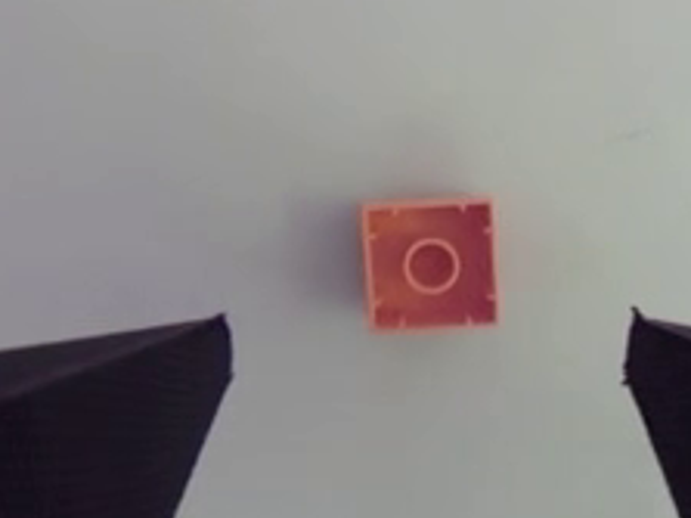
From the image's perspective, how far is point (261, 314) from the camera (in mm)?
196

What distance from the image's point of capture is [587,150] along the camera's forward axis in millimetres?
179

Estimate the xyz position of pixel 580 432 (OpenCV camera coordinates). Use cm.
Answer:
(6.6, 5.2, 19.1)

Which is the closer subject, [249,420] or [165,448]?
[165,448]

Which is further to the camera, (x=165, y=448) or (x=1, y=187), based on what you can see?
(x=1, y=187)

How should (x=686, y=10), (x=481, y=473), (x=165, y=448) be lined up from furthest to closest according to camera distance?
1. (x=481, y=473)
2. (x=686, y=10)
3. (x=165, y=448)

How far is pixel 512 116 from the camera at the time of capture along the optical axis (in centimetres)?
18.0

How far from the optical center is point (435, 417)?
195 millimetres

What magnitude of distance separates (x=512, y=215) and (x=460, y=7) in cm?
5.8

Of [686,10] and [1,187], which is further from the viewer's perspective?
[1,187]

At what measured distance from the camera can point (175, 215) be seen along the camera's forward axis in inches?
7.65

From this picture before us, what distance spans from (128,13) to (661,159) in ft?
0.515

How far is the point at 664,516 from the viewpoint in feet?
0.631

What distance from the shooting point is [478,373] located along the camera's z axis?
19.1 cm

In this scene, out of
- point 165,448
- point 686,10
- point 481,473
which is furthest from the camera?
point 481,473

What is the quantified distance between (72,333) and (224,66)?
93 millimetres

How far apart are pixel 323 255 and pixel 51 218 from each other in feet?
0.275

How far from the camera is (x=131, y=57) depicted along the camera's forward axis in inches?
7.46

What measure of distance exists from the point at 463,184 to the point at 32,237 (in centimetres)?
12.9

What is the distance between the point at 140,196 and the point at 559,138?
0.118 m

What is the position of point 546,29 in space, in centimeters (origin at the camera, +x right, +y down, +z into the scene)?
(5.4, -6.1, 17.6)

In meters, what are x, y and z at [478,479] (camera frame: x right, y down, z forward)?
(0.037, 0.065, 0.196)

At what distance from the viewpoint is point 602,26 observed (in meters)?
0.174
